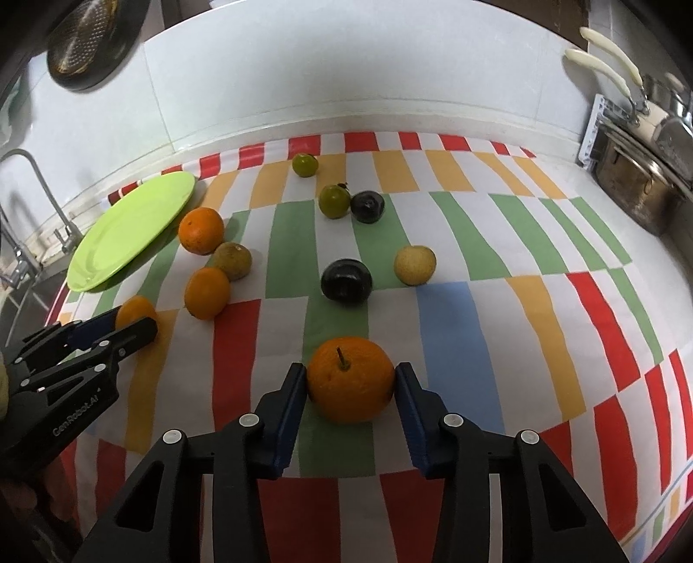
Of the two, the surface at 520,204 and the surface at 217,233, the one nearest the camera is the surface at 217,233.
In camera coordinates, the surface at 538,229 has a depth of 8 inches.
The surface at 517,402 is at a depth of 5 inches.
The real-world distance between the surface at 265,295 and the surface at 517,402 is approximately 7 inches.
The distance between the camera and the surface at 500,327 comes out to 6 inches.
The distance between the lens and the surface at 207,343 is 6 inches.
From the viewpoint of this photo, the surface at 265,295 is 7 inches away.
